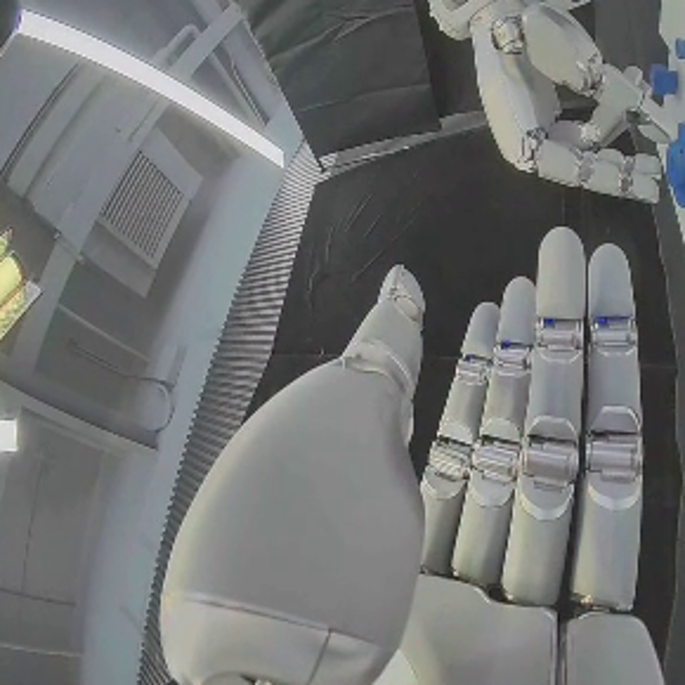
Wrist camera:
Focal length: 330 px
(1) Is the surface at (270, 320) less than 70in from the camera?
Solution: yes
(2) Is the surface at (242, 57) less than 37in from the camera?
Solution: no
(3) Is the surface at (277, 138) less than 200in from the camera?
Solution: yes
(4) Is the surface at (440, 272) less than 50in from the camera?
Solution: yes
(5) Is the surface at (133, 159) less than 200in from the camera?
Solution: yes
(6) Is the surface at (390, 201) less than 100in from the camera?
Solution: yes
